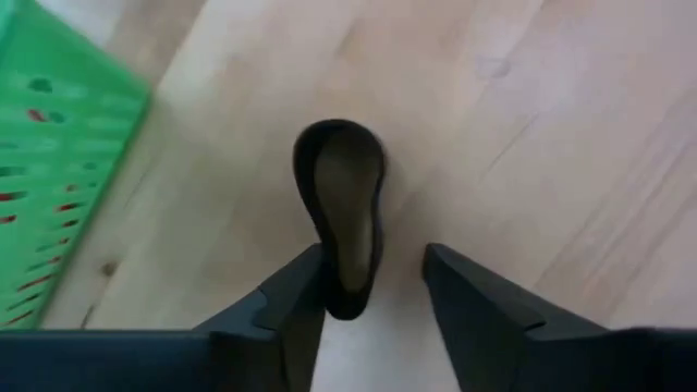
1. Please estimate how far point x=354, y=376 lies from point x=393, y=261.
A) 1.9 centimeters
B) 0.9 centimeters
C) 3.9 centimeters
C
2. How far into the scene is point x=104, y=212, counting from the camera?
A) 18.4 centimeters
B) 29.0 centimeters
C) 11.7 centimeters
C
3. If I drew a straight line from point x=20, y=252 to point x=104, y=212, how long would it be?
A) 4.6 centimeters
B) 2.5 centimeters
B
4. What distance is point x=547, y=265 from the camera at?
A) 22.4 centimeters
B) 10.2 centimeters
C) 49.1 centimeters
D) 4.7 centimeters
B
